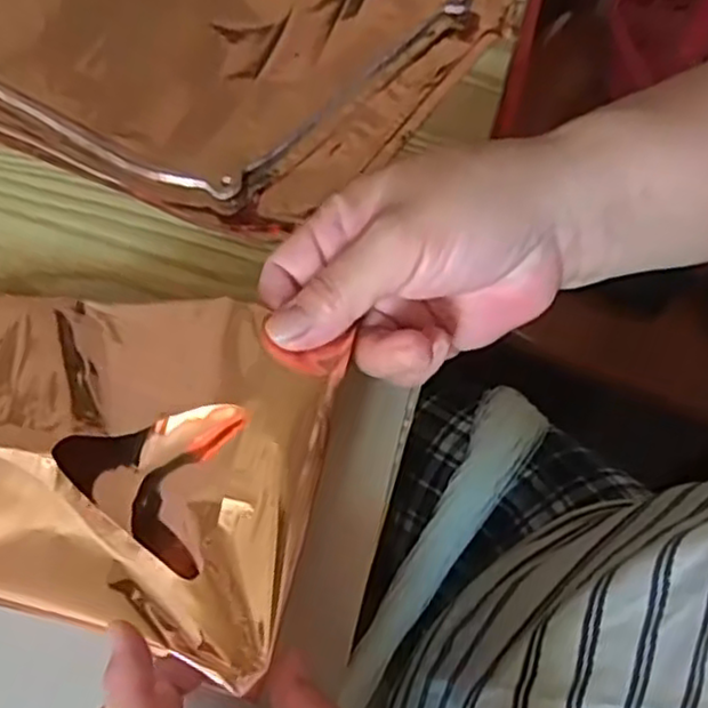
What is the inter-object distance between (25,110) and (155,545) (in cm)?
23.4

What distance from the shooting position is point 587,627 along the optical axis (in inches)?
13.06

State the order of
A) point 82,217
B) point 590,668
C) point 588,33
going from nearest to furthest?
1. point 590,668
2. point 82,217
3. point 588,33

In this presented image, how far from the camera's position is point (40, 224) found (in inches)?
14.58

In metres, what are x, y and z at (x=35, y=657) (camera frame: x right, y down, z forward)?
(-0.128, 0.121, 0.290)

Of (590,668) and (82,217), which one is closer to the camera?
(590,668)

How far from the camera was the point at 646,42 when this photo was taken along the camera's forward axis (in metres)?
0.918

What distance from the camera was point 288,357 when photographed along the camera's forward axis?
0.286 meters

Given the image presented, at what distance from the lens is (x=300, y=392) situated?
28.0cm

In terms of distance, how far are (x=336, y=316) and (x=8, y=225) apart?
18.2 cm

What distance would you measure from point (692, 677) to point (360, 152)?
0.871 ft

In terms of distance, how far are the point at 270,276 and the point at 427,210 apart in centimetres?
6.5

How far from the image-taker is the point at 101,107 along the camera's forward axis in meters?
0.390

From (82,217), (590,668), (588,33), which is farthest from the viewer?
(588,33)

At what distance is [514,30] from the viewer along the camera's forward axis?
440 millimetres

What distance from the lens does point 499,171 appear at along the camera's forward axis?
280mm

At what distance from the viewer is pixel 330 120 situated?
1.304 feet

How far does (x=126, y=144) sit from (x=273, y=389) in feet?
0.558

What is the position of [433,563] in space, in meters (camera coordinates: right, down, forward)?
(0.051, 0.143, 0.521)

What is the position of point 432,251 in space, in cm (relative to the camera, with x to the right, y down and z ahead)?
(2.4, -3.1, 27.7)

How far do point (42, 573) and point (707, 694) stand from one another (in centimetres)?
22.8

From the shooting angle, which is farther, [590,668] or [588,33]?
[588,33]
